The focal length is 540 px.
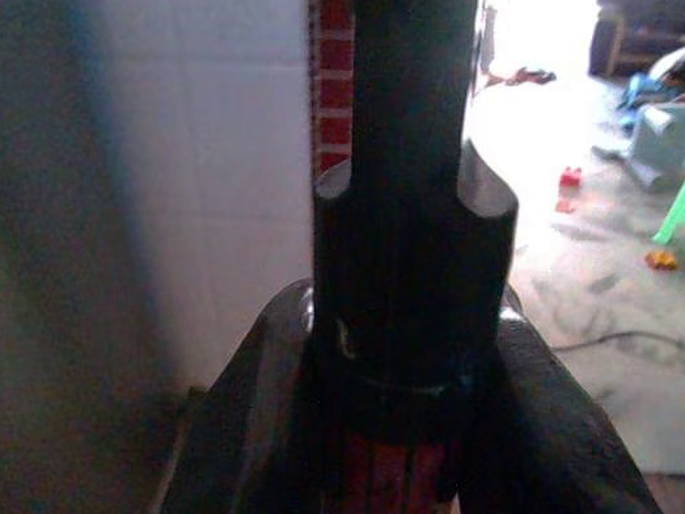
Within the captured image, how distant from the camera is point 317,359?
0.07 meters

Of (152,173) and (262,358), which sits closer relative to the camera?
(262,358)

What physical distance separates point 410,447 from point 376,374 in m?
0.01

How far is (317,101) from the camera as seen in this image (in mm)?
723

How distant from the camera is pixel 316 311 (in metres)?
0.07

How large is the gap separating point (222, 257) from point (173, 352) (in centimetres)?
23.9

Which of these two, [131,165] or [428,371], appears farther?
[131,165]

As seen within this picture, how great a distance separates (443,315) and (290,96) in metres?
0.71

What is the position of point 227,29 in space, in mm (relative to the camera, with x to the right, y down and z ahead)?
(-150, -295, 699)

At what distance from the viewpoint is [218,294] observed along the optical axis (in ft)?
3.01

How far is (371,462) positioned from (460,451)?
0.040 feet

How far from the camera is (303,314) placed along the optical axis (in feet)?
0.25

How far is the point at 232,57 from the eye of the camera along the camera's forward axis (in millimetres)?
717

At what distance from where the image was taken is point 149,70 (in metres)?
0.74

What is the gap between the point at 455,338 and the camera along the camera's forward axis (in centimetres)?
6.1

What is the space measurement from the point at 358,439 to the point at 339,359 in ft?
0.04

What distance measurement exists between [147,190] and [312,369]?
83.3cm

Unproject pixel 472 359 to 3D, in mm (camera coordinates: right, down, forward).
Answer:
(15, 12, 63)

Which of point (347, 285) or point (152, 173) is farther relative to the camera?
point (152, 173)

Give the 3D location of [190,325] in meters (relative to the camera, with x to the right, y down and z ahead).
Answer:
(-0.273, 0.124, 0.958)

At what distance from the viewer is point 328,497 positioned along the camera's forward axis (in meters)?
0.08
